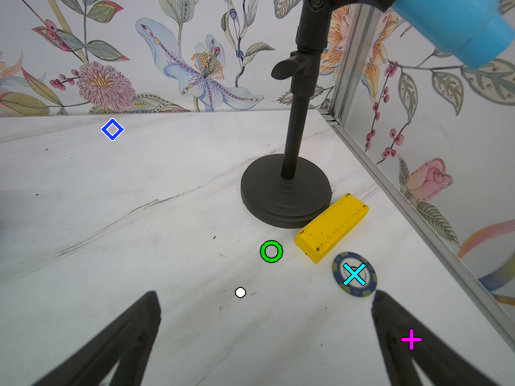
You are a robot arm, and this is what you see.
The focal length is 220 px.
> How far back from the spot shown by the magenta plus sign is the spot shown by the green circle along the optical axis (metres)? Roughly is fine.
Something like 0.15 m.
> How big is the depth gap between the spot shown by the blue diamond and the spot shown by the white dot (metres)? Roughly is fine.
0.17 m.
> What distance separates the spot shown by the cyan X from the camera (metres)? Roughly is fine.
Close to 0.20 m.
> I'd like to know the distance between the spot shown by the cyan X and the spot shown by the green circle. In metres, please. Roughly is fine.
About 0.08 m.
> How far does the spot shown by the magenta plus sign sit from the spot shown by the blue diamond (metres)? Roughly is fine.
0.43 m or so.
